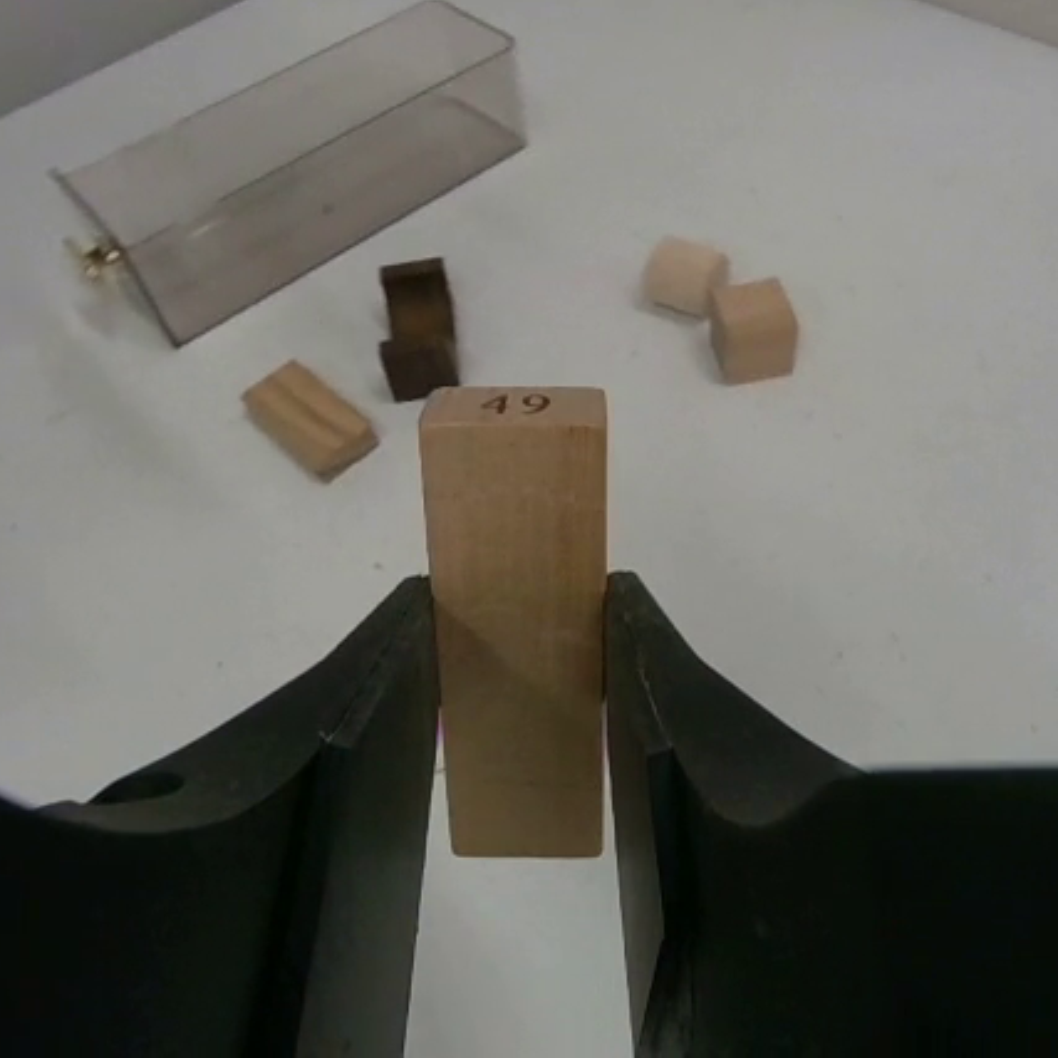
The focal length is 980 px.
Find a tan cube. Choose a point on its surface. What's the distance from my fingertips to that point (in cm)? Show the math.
Where the fingertips would meet: at (525, 597), depth ≈ 14.9 cm
Tan cube: at (749, 315), depth ≈ 40.1 cm
Forward = object depth - fingertip depth = 40.1 - 14.9 = 25.2 cm
Right of the fingertips ≈ 8.3 cm
Down from the fingertips ≈ -8.2 cm
Total distance = √(forward² + right² + down²) = √(25.2² + 8.3² + (-8.2)²) = 27.8 cm
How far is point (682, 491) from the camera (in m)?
0.387
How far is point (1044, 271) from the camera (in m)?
0.441
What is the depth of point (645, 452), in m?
0.401
